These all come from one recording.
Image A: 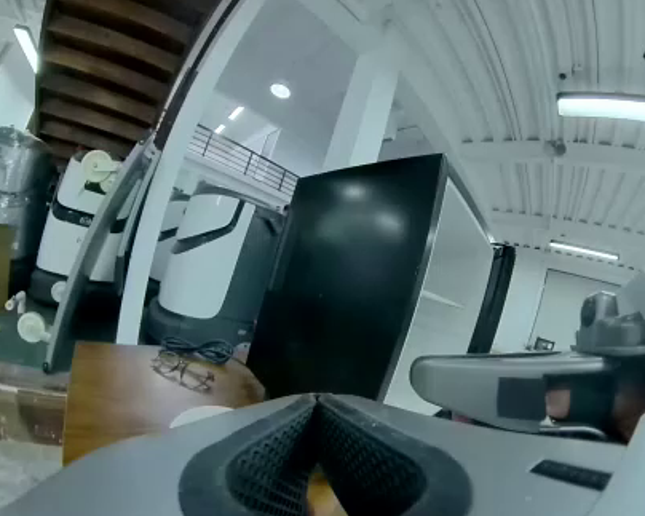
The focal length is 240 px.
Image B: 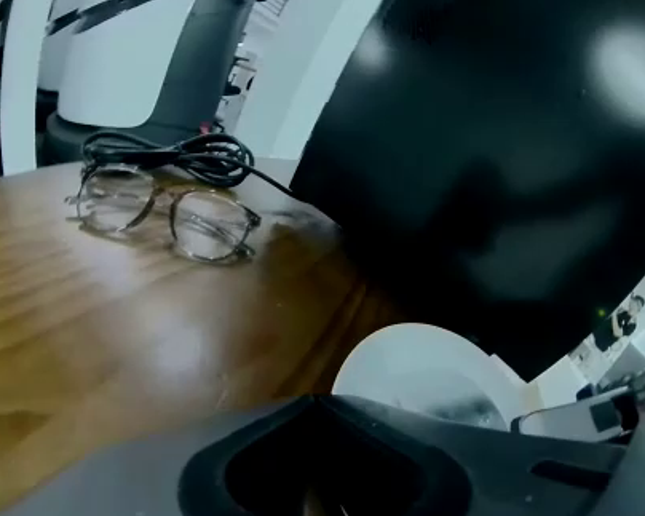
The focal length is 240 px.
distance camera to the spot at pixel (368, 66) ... 21 centimeters.
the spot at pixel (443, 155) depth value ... 20 centimeters.
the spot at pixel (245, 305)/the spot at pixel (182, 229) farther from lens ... The spot at pixel (182, 229).
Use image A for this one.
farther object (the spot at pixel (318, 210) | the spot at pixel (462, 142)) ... The spot at pixel (462, 142).
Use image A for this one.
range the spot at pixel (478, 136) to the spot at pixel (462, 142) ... 26 centimeters.
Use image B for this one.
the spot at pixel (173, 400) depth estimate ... 8 centimeters.
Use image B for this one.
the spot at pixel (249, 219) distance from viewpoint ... 23 centimeters.
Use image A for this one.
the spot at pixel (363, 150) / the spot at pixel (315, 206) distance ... 132 centimeters.
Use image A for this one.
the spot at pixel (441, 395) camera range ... 11 centimeters.
